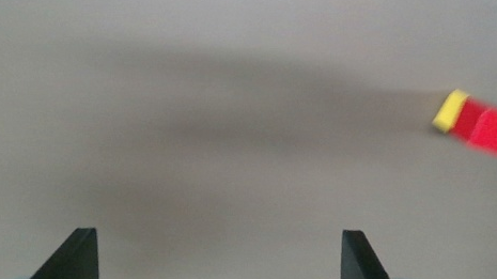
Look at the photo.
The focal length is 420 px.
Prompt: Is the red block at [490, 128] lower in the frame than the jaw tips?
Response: no

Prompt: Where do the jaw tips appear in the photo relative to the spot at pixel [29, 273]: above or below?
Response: above

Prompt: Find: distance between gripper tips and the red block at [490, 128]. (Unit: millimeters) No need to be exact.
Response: 442 millimeters

